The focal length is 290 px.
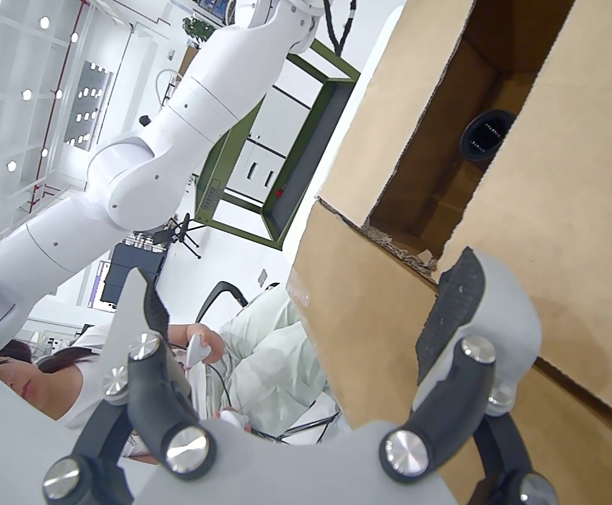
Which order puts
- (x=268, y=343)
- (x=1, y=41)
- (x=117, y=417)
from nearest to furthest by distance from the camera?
(x=117, y=417) < (x=268, y=343) < (x=1, y=41)

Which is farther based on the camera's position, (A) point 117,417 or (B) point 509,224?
(B) point 509,224

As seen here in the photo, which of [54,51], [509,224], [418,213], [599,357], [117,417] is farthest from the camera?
[54,51]

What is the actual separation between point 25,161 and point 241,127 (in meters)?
7.091

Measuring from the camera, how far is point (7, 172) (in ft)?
16.259

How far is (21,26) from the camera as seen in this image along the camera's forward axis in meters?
4.007

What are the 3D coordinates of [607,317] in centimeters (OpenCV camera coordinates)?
(11.1, 2.4, 9.8)

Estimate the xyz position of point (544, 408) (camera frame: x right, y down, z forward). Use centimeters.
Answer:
(9.9, 6.5, 11.2)

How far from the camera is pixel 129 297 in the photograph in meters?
0.101

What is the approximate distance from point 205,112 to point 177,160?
7.1 cm

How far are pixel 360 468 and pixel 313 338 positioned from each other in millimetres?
218

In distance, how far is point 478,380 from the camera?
0.067 metres

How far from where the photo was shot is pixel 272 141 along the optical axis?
1901mm

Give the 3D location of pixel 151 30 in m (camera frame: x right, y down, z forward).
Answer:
(-2.869, -4.098, 5.071)

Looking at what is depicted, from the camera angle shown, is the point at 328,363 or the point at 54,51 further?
the point at 54,51

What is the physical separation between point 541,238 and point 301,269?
226 mm

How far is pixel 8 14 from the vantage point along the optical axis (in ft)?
12.045

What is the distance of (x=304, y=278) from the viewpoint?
309mm

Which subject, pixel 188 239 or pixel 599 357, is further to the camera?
pixel 188 239

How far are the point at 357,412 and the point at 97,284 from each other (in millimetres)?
5722

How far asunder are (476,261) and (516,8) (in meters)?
0.268

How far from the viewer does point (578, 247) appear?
11.1 centimetres

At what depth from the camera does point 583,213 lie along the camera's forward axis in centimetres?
11.2
